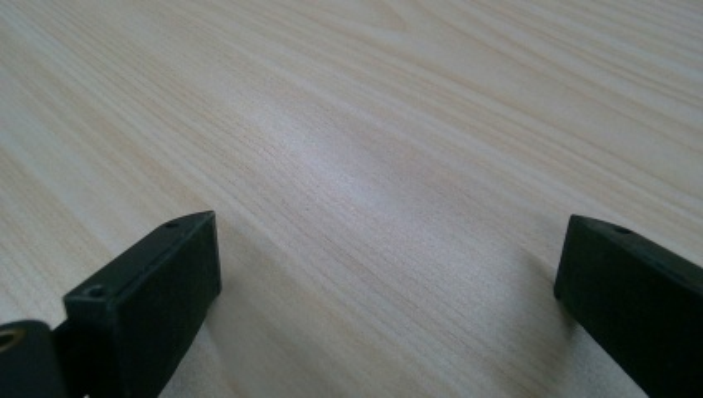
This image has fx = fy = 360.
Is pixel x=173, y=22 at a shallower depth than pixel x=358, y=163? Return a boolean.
False
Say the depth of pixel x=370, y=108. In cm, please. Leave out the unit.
12.8
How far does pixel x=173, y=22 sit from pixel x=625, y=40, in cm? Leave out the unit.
18.6
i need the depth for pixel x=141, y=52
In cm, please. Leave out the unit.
14.2
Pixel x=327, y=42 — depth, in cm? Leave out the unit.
14.4
